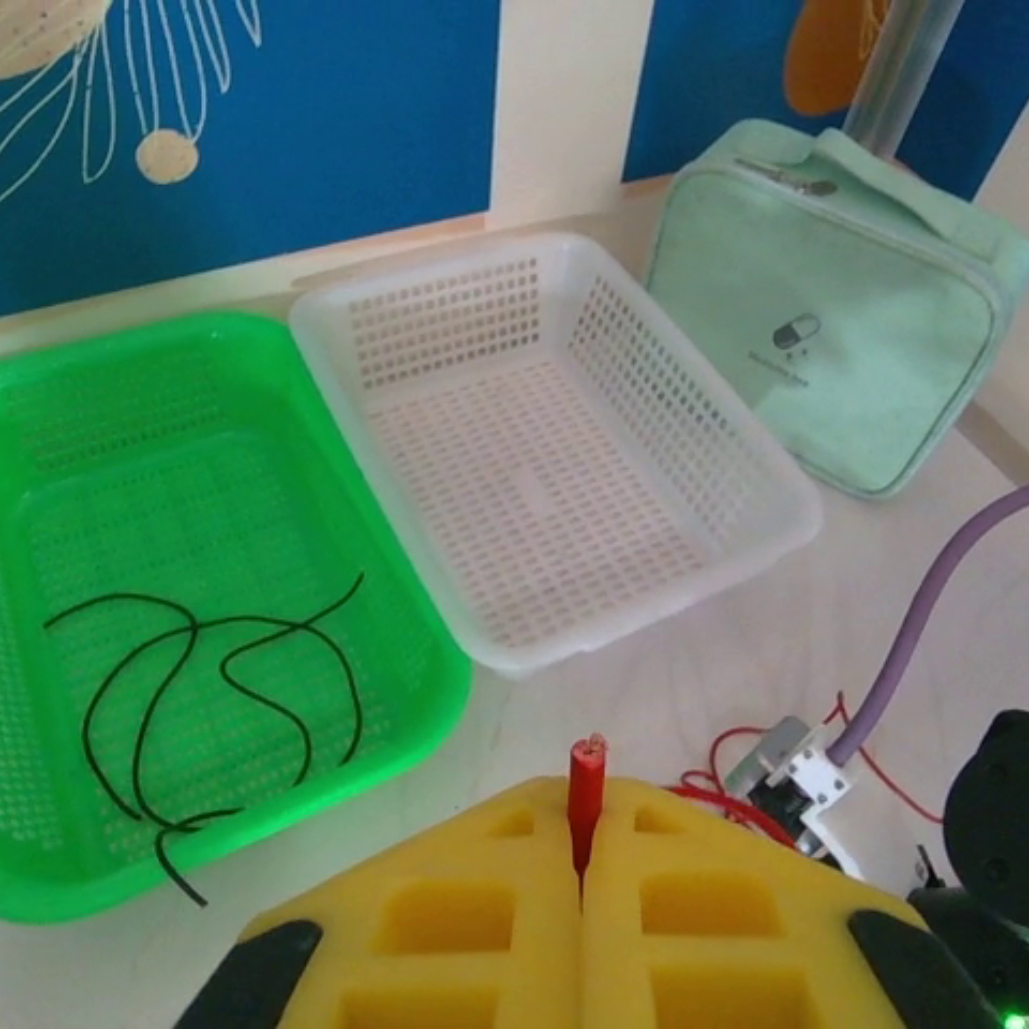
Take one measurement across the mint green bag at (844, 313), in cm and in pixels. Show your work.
Physical size ≈ 25.3 cm
Endpoints: (663, 215), (976, 385)
Apparent size = √((976 - 663)² + (385 - 215)²) = 356 px
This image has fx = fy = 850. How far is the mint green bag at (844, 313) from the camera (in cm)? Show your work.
Depth = focal length × physical size / apparent size = 850 × 25.3 / 356 = 60.4 cm
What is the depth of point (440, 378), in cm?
71.8
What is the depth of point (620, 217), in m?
0.76
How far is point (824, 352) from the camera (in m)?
0.63
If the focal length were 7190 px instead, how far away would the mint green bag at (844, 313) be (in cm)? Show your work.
Depth = focal length × physical size / apparent size = 7190 × 25.3 / 356 = 511.0 cm
